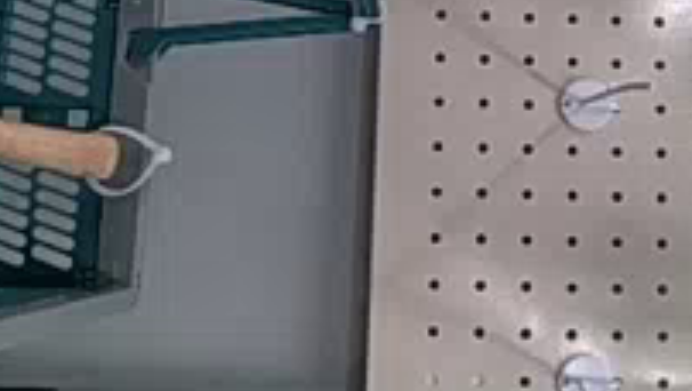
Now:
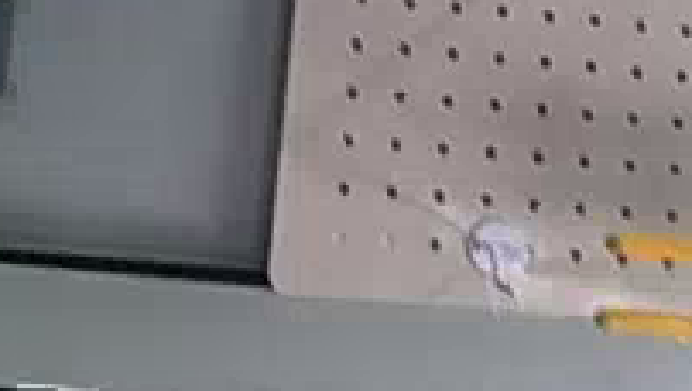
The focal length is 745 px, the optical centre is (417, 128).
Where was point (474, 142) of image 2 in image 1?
[555, 277]
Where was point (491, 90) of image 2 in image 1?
[568, 226]
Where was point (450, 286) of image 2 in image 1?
out of view
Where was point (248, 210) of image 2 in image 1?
[339, 355]
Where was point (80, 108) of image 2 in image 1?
[175, 264]
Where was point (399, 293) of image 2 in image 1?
out of view
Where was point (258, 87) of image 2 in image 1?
[342, 234]
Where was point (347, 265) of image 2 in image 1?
out of view
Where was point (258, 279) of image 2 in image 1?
out of view
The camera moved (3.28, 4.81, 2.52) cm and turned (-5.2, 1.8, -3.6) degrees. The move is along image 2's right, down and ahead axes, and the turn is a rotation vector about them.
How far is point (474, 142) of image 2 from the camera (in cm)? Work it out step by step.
Match in image 1: (555, 277)
Lens distortion: small
Without the rotation = (555, 277) rotated by (5.2, -1.8, 3.6) degrees = (522, 215)
Disparity in y = 215 - 142 = 73 px
Pixels from centre = 215 - 128 = 87 px
Depth = (focal length * move down - pixels from centre * move ahead) / disparity = (745 * 4.81 - 87 * 2.52) / 73 = (3583.45 - 219.24) / 73 = 3364.21 / 73 = 46.1 cm
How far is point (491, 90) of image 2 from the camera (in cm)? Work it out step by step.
Match in image 1: (568, 226)
Lens distortion: small
Without the rotation = (568, 226) rotated by (5.2, -1.8, 3.6) degrees = (538, 166)
Disparity in y = 166 - 90 = 76 px
Pixels from centre = 166 - 128 = 38 px
Depth = (focal length * move down - pixels from centre * move ahead) / disparity = (745 * 4.81 - 38 * 2.52) / 76 = (3583.45 - 95.76) / 76 = 3487.69 / 76 = 45.9 cm
